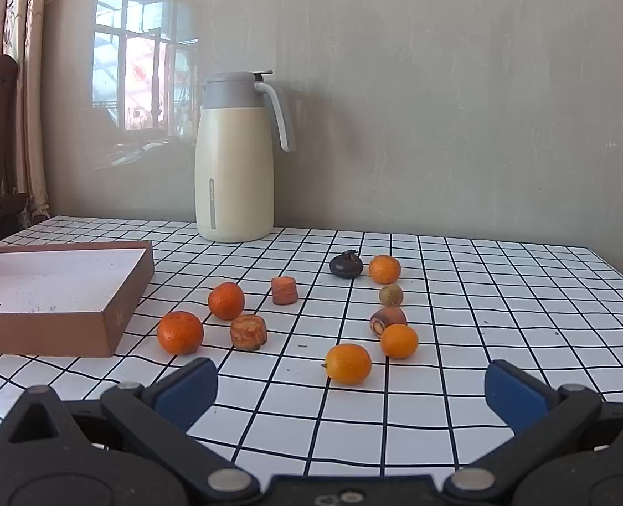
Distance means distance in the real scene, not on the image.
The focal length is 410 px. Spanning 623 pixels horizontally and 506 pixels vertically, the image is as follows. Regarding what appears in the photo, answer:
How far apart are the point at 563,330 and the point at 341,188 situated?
0.472 meters

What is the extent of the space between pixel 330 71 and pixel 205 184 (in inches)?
11.75

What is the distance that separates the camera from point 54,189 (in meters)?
0.885

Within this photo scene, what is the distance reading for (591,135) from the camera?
62.3 cm

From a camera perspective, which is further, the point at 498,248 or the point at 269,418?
the point at 498,248

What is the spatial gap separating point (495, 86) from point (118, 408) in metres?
0.747

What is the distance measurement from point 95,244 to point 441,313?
0.461m

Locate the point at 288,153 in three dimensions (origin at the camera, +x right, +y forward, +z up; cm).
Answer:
(-4.5, 75.2, 18.3)

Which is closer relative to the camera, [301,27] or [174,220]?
[301,27]

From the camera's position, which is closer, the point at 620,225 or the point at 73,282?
the point at 73,282

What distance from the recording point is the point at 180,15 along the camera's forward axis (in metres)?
0.707

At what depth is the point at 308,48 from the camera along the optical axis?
0.686 meters

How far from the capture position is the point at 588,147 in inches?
24.83

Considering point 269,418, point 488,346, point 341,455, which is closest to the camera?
point 341,455

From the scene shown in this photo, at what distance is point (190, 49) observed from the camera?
726mm

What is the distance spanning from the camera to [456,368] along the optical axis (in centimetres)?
33.8

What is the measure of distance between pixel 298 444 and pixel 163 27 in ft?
2.651

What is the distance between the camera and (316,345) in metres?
0.383

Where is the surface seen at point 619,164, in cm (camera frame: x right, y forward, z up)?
(58.9, 62.3, 17.9)

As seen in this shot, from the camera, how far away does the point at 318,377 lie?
332 mm

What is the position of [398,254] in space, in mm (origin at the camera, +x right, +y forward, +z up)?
(133, 624, -3)

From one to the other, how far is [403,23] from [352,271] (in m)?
0.457

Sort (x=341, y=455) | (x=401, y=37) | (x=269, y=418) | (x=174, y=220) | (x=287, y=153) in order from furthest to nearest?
(x=174, y=220), (x=287, y=153), (x=401, y=37), (x=269, y=418), (x=341, y=455)
